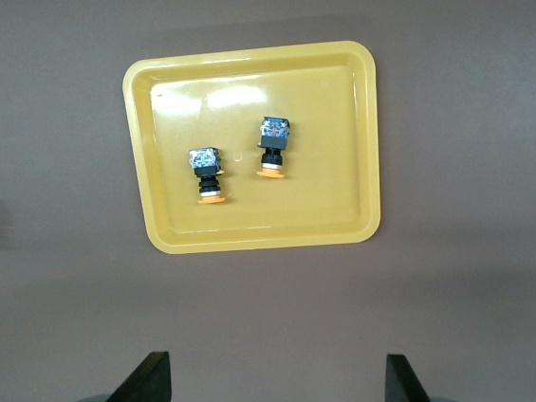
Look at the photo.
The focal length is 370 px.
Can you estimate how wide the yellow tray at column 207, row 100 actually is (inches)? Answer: The yellow tray at column 207, row 100: about 13.2 in.
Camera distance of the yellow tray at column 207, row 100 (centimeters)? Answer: About 51.3 cm.
